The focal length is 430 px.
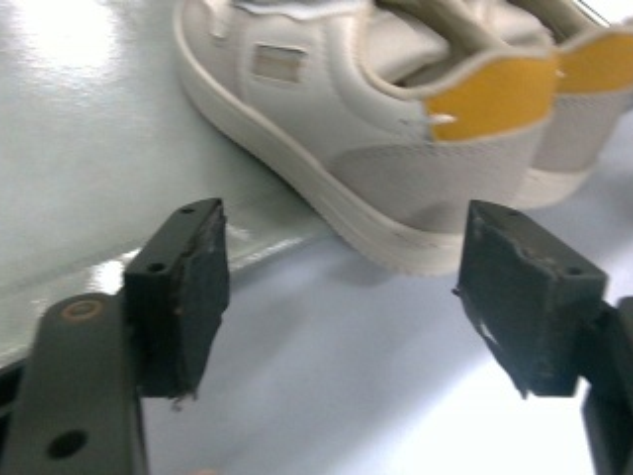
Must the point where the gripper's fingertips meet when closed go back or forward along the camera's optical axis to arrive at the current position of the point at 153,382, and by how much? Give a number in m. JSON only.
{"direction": "back", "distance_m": 0.031}

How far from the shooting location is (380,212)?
14.1cm

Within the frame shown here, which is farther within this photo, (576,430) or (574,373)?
(576,430)

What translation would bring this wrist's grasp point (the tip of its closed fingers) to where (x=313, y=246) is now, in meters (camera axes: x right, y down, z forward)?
(-0.006, 0.008, 0.052)

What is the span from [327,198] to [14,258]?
0.10m

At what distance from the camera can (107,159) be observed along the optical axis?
0.15 meters

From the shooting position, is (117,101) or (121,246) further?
(117,101)

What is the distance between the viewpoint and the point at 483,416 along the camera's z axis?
0.461 ft

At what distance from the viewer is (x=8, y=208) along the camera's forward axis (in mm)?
136

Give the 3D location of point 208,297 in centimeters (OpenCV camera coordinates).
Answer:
(-2.2, 1.2, 8.8)

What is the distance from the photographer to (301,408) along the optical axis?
129 mm

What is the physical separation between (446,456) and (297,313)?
6.4 cm

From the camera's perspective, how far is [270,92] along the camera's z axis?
144 millimetres

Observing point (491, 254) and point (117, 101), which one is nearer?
point (491, 254)

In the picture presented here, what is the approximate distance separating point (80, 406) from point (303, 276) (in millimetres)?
101

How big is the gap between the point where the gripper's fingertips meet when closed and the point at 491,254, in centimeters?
3.7

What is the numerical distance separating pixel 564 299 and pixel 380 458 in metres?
0.08

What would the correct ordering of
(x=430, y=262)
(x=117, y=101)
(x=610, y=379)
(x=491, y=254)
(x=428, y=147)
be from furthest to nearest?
(x=117, y=101), (x=430, y=262), (x=428, y=147), (x=491, y=254), (x=610, y=379)

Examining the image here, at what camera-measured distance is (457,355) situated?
15.0 centimetres

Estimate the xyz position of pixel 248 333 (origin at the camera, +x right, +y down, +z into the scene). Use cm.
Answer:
(-2.2, 3.1, 13.7)

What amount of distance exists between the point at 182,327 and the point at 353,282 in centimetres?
9.0

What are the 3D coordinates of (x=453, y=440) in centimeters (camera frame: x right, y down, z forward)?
(4.3, 6.4, 13.4)

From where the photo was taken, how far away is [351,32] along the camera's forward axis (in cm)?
12.5

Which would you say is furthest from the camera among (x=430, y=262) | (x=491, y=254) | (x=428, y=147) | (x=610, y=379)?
(x=430, y=262)

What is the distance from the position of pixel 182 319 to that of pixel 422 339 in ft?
0.33

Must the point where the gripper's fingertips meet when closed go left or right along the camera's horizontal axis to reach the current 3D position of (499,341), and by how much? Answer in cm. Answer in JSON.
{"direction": "right", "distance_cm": 3.3}

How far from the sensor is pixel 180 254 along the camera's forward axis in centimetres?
7.7
